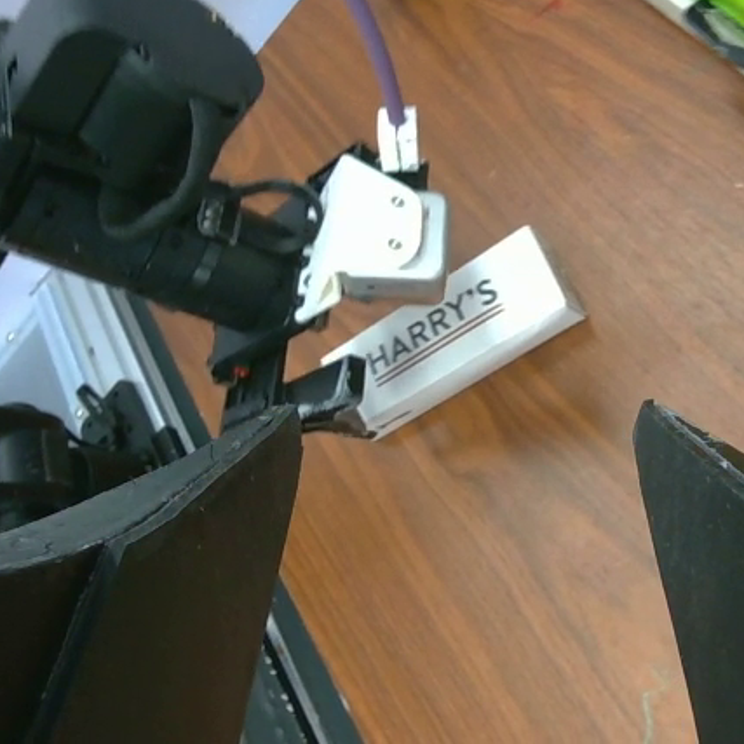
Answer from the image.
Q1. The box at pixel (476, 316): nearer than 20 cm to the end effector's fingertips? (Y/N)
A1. N

